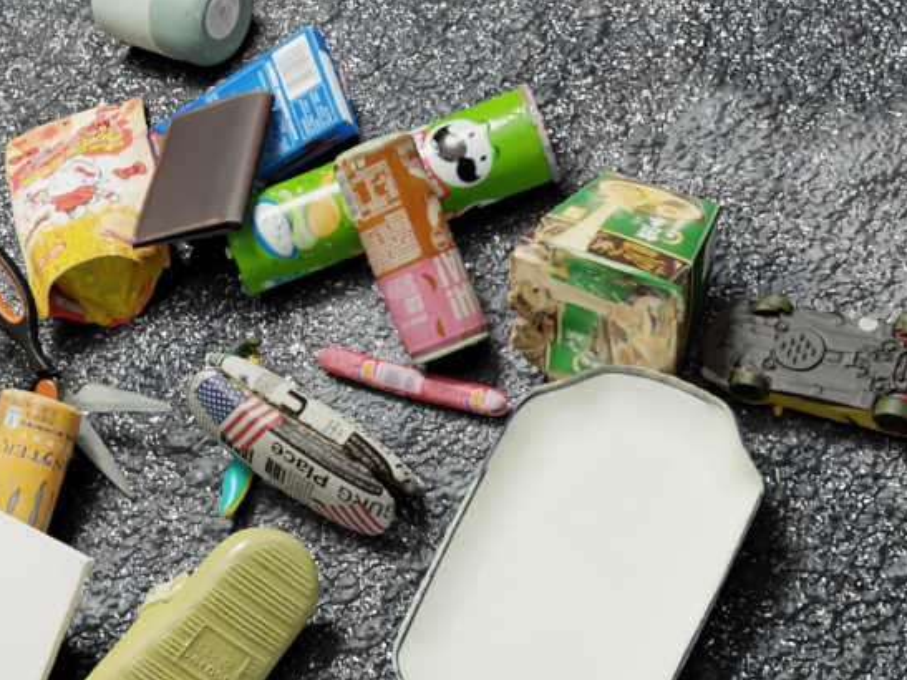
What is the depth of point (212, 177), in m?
1.075
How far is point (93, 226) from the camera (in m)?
1.131
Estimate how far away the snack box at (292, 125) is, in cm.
112.8
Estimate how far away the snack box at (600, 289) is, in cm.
95.3
